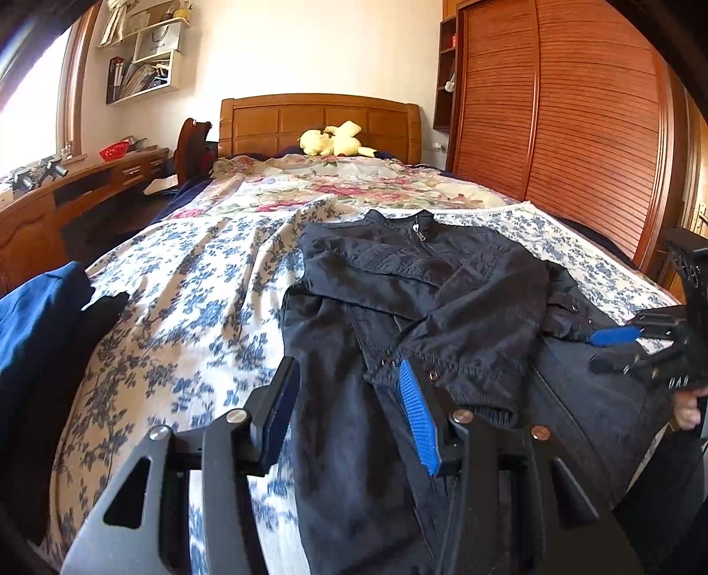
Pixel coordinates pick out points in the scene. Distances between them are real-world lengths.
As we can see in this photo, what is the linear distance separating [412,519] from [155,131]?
7.811 ft

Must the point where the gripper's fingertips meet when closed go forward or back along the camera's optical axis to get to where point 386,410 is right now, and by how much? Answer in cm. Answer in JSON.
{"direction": "forward", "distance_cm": 7.4}

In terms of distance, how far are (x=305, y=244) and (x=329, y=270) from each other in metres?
0.093

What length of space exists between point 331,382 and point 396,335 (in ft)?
0.344

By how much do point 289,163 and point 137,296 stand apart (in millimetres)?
1300

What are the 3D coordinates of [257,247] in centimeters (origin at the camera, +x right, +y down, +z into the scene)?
(-17.3, -8.4, 47.2)

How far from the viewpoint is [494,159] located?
1254 millimetres

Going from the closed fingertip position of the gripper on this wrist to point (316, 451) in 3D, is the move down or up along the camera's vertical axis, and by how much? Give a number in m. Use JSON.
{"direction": "down", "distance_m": 0.069}

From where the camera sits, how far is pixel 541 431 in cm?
6.1

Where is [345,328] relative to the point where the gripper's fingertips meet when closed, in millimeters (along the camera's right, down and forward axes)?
(-7, 4, 170)

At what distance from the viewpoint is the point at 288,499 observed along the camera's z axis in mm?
133

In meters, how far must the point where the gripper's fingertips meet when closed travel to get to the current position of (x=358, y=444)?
0.073

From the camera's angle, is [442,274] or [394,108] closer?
[442,274]

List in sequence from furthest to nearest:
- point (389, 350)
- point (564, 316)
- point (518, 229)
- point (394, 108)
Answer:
point (394, 108), point (518, 229), point (564, 316), point (389, 350)

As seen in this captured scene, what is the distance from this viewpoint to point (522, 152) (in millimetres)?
1036

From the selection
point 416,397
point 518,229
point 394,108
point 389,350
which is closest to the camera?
point 416,397

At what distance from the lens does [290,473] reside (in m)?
0.153

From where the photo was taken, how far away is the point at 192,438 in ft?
0.214

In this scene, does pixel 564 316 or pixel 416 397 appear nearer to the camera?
pixel 416 397

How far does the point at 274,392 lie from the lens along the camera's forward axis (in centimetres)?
8.7

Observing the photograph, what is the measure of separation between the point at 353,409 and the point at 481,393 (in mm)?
105

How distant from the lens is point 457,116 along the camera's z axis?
1.452 m

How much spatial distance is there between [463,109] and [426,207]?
120.5 centimetres

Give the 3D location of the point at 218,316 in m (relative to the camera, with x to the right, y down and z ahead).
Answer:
(-0.171, 0.028, 0.318)

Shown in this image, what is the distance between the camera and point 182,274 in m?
0.396

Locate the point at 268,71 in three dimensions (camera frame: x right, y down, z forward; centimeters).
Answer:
(-59.0, -158.2, 138.2)

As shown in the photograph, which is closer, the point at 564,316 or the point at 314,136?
the point at 564,316
